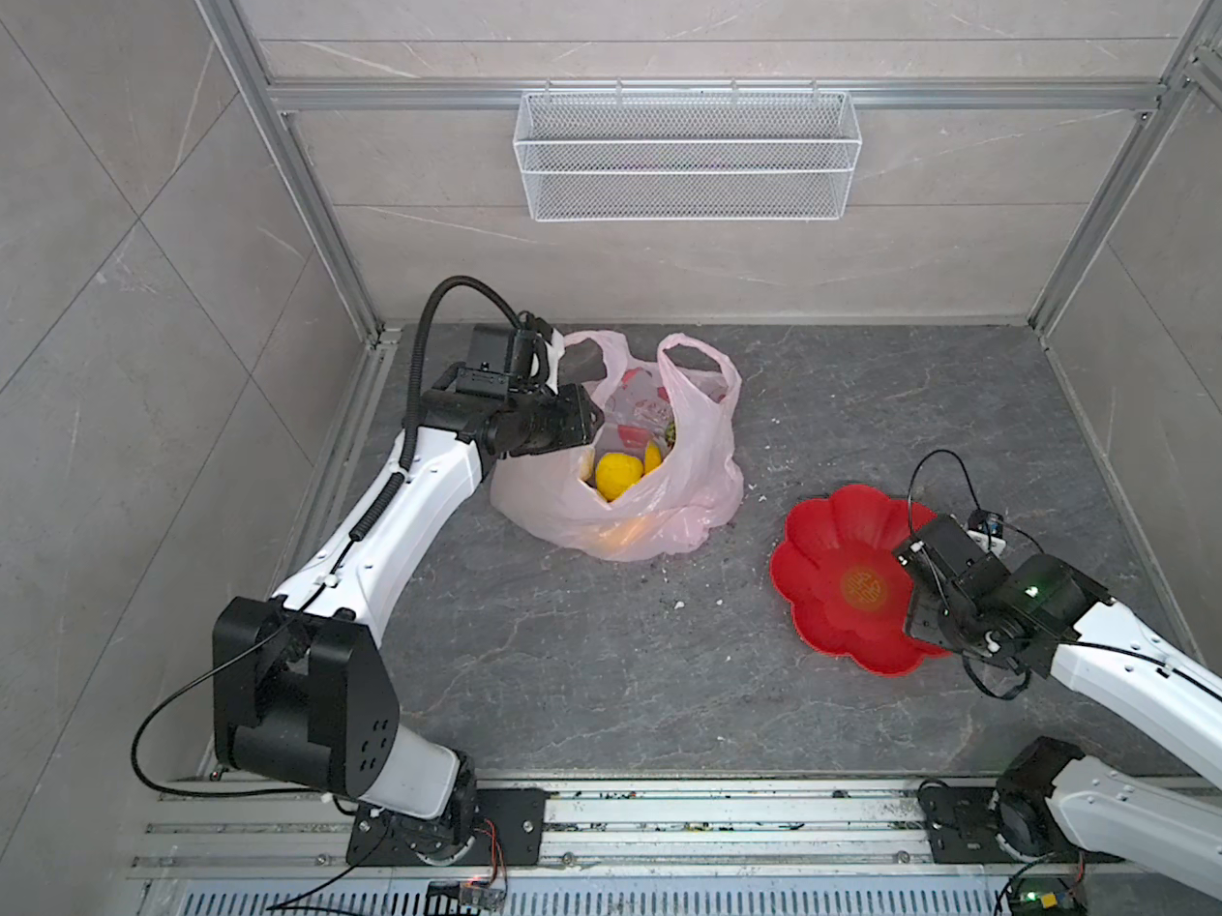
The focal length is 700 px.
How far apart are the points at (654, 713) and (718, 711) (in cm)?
7.5
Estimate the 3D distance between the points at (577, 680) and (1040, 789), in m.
0.496
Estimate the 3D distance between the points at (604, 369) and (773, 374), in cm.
35.6
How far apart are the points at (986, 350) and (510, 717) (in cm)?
92.8
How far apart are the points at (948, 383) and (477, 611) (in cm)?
80.2
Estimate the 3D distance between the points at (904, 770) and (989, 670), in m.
0.168
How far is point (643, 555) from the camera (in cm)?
94.7
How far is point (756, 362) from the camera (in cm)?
118.5
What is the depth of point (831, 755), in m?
0.801
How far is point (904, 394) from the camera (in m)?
1.137
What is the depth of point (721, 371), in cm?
97.2
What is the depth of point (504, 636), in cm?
88.7
